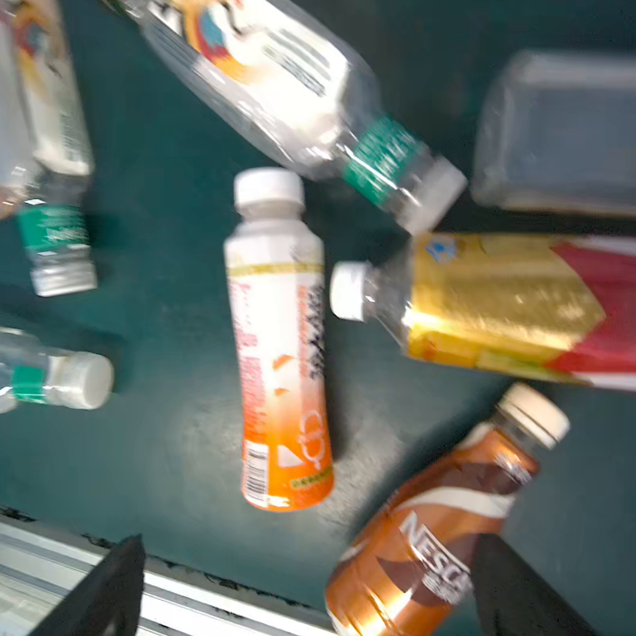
<question>If the orange-labelled bottle at (400, 578) and the white-capped orange bottle at (276, 261) swapped places, which one would move leftward in the picture, the white-capped orange bottle at (276, 261) or the orange-labelled bottle at (400, 578)?
Options: the orange-labelled bottle | the white-capped orange bottle</question>
<answer>the orange-labelled bottle</answer>
<question>If the orange-labelled bottle at (400, 578) is going to bump into the white-capped orange bottle at (276, 261) by moving sideways, it has to move which way in the picture, left or right?
Options: right | left</question>
<answer>left</answer>
<question>If you cropped rows off the bottom of the photo one at a time, which of the orange-labelled bottle at (400, 578) or the white-capped orange bottle at (276, 261) would disappear first?
Options: the white-capped orange bottle | the orange-labelled bottle</question>
<answer>the orange-labelled bottle</answer>
